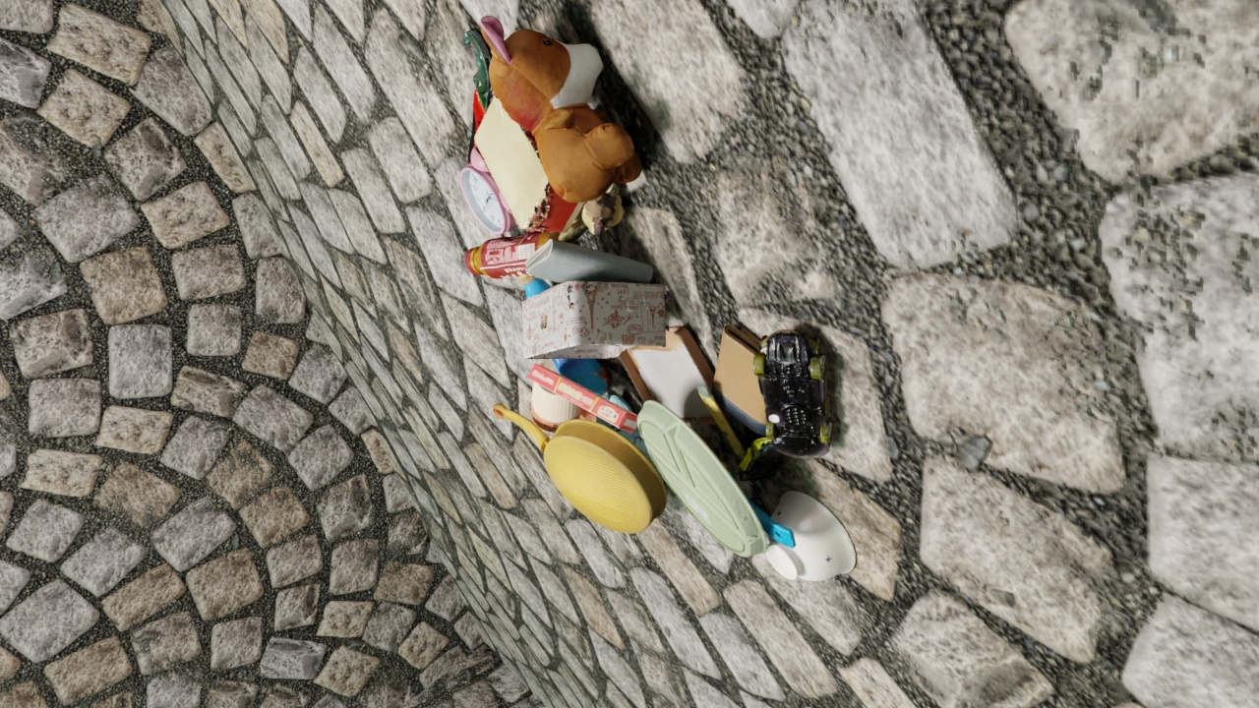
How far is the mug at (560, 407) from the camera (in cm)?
141.2
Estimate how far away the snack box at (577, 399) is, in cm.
123.9
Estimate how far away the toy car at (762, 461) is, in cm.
104.8
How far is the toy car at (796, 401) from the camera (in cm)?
92.3
